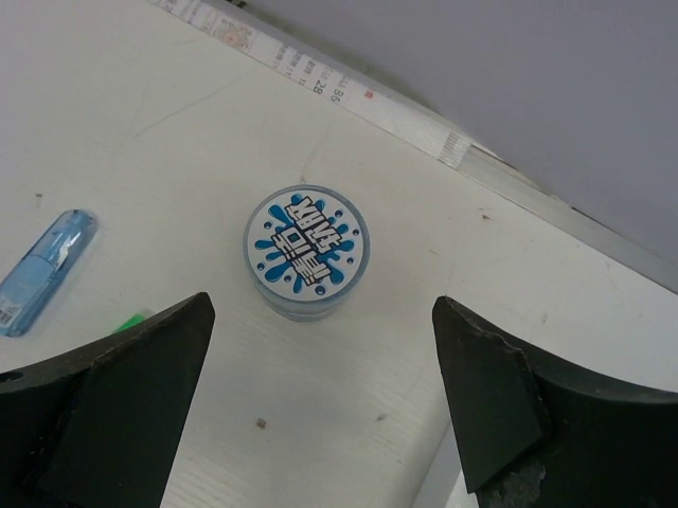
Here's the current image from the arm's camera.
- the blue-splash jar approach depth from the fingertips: 6.0 cm.
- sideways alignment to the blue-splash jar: 1.0 cm to the left.
